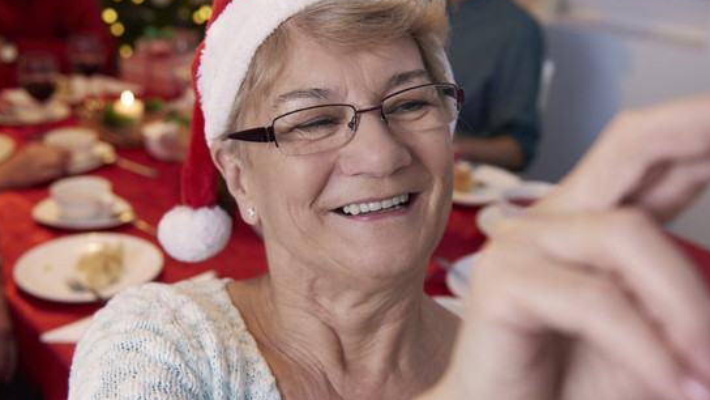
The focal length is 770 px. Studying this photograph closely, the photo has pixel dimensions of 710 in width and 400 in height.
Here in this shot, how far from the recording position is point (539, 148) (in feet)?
12.6

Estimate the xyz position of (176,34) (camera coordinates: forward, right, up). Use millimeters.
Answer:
(3442, -783, 723)

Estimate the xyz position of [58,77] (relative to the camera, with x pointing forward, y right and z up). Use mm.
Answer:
(2853, -1085, 443)

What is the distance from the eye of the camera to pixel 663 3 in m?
3.39

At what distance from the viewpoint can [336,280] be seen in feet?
3.23

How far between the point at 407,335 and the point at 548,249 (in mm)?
661

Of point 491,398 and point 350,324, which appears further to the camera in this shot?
point 350,324

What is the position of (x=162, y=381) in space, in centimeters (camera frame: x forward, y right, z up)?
(78, -20, -19)

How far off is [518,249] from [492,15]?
2684 millimetres

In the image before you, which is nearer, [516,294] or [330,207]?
[516,294]

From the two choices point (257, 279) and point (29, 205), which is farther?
point (29, 205)

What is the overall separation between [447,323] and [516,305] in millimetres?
768

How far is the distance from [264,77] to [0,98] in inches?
98.1

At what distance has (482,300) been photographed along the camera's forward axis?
0.44 meters

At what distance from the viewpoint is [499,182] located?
7.17 ft

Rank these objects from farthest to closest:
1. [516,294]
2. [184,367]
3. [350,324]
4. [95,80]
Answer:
[95,80] > [350,324] > [184,367] > [516,294]

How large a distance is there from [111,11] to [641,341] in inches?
195

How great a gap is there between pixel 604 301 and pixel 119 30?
16.4 ft

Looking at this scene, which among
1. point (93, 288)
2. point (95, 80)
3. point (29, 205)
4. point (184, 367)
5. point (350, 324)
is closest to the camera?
point (184, 367)

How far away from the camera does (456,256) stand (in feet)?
5.73

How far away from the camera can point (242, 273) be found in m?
1.62

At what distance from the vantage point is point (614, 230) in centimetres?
41

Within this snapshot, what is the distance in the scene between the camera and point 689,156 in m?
0.43
